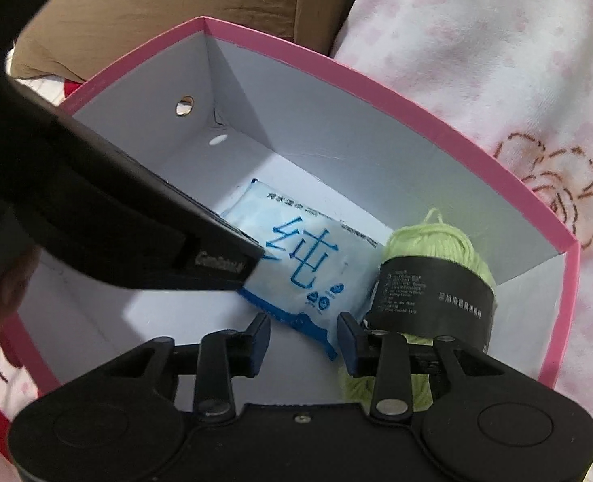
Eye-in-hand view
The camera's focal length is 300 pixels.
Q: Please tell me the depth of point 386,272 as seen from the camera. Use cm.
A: It's 16.5 cm away.
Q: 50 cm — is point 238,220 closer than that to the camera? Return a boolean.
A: true
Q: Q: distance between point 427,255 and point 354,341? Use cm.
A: Estimated: 7.6 cm.
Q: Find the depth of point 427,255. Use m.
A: I'd say 0.149 m.
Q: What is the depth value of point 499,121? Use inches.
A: Estimated at 5.3 in.
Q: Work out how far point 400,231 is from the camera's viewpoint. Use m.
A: Roughly 0.178 m.
